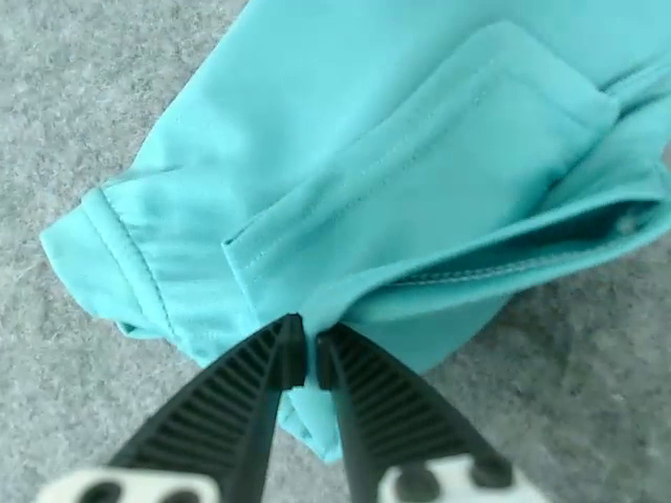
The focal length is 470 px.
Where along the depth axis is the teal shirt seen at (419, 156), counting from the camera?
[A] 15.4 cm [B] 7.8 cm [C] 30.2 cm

[A]

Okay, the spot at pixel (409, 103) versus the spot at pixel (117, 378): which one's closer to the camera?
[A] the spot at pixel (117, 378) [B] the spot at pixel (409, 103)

[B]

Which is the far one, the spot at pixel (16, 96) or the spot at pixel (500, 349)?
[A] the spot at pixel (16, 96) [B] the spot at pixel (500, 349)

[A]

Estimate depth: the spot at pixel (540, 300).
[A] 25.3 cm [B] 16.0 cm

[B]

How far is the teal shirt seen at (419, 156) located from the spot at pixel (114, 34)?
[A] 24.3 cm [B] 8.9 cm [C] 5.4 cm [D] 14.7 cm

[D]

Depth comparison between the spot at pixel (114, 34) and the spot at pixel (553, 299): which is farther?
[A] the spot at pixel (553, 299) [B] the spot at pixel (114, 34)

[B]

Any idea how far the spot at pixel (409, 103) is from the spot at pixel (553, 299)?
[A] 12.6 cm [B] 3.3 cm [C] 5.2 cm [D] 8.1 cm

[D]

